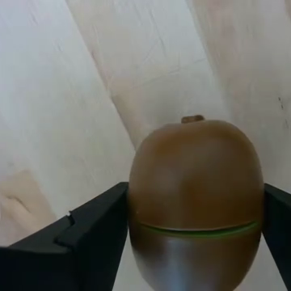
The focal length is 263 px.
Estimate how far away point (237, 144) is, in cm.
9.7
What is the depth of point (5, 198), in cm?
12.2
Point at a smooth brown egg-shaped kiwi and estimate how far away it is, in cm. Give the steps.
Location: (197, 198)
Edge pixels: (128, 203), (263, 203)
Size in the image = 263 - 128 = 135 px
Real size: about 4.9 cm
Distance = focal length * real size / size in the image = 263 * 4.9 / 135 = 9.5 cm
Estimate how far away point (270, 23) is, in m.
0.14
